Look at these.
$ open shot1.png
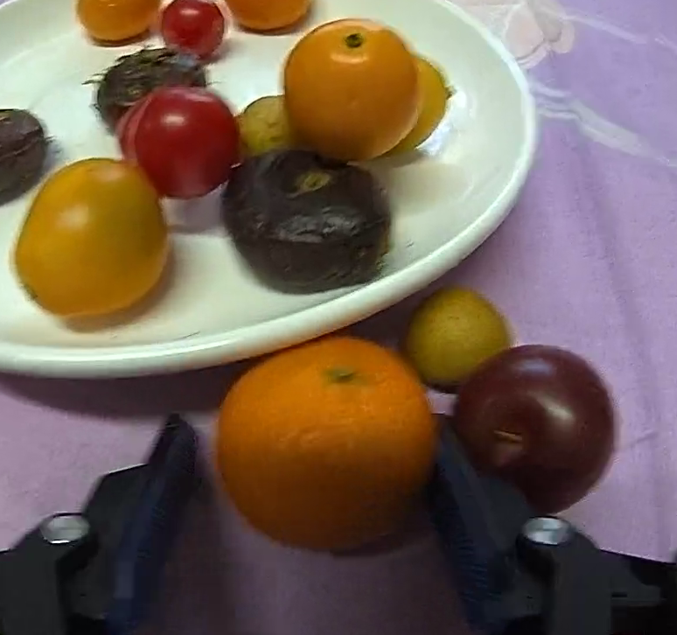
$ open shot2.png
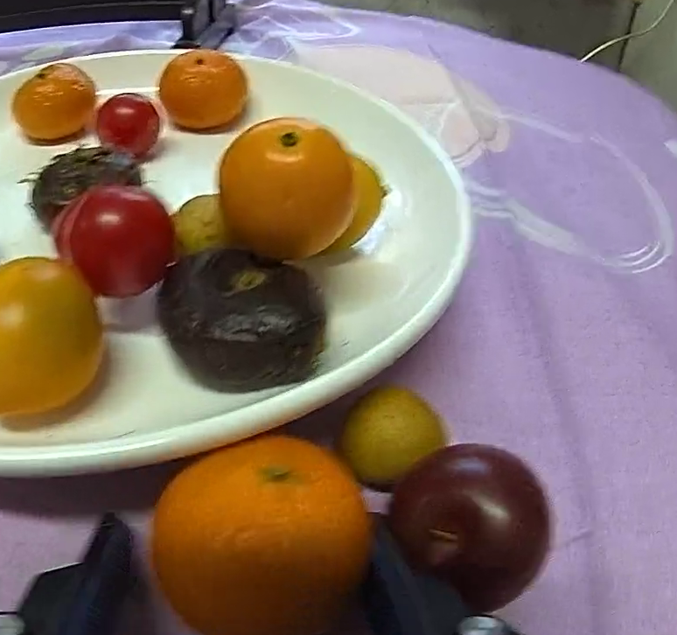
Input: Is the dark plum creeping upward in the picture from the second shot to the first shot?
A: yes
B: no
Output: A
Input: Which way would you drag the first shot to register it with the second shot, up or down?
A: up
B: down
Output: B
